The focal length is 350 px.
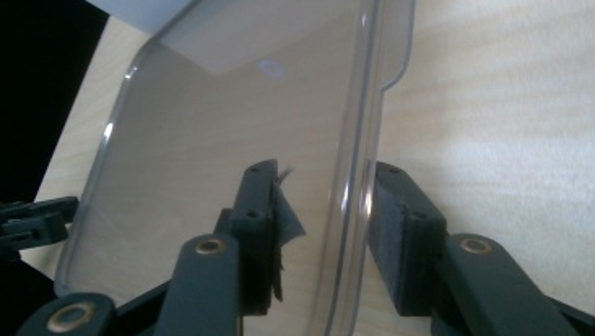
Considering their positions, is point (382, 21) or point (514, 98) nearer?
point (514, 98)

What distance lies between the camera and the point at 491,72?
113mm

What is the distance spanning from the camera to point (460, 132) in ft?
0.378

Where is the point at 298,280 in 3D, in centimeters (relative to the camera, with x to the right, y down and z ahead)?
(0.0, 4.1, 13.0)

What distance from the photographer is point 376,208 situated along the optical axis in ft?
0.345

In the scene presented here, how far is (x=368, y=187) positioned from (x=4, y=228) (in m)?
0.302

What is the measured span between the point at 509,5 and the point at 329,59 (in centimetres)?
7.8

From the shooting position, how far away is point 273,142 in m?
0.183

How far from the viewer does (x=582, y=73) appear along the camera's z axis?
0.312 feet

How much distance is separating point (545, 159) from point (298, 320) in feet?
0.293

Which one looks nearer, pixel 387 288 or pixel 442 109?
pixel 387 288

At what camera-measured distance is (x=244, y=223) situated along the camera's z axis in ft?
0.252

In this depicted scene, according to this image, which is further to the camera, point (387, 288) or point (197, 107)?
point (197, 107)

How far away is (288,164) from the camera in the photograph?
16.9 cm

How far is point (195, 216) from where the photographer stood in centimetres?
21.5

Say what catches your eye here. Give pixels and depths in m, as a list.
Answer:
- lid [221,150]: 0.217 m

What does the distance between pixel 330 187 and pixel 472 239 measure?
6.6cm

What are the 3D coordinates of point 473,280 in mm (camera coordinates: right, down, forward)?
(31, 20, 64)
